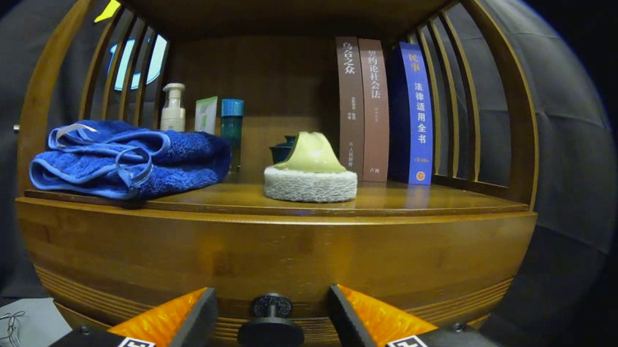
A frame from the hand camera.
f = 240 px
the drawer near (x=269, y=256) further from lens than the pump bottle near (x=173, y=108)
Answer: no
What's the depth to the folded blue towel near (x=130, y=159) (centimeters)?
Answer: around 14.0 centimeters
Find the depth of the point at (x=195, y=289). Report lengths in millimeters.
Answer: around 119 millimeters
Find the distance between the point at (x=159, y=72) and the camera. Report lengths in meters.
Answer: around 0.408 meters
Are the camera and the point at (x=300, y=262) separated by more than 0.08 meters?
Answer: yes
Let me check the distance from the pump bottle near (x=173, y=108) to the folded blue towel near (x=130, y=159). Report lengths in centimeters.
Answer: around 26.3 centimeters
